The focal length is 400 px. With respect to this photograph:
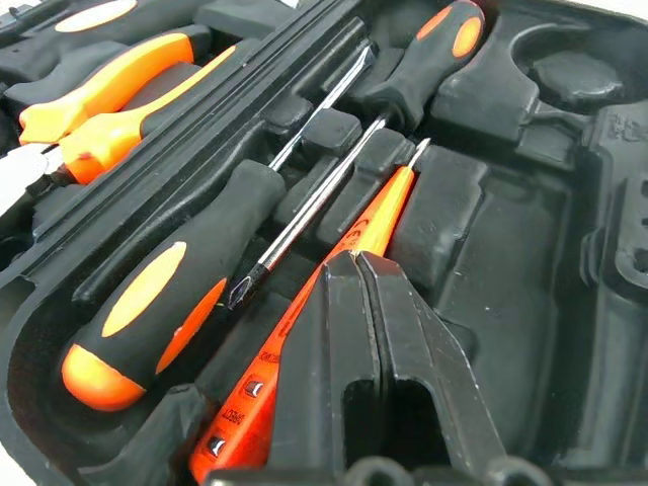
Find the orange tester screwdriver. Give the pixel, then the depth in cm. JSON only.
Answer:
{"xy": [380, 217], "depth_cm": 11.7}

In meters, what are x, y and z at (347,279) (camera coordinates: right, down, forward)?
(0.005, 0.007, 0.076)

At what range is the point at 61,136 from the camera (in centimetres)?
13.6

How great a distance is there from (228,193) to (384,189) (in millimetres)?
49

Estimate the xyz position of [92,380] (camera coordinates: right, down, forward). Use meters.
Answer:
(-0.054, 0.032, 0.093)

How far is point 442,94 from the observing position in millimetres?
152

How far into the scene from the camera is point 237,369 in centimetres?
10.7

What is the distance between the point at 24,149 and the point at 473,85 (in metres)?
0.161

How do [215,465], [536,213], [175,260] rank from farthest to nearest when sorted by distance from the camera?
[536,213] → [175,260] → [215,465]

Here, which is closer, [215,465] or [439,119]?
[215,465]

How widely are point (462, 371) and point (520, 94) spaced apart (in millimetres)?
127

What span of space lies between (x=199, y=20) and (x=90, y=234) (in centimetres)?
13.4

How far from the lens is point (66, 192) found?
0.413 ft

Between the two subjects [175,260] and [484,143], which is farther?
[484,143]

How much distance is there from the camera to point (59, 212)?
11.4 centimetres

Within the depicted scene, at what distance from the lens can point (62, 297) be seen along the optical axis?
103 mm

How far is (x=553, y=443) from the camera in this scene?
89mm

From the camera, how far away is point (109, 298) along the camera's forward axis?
0.104 m
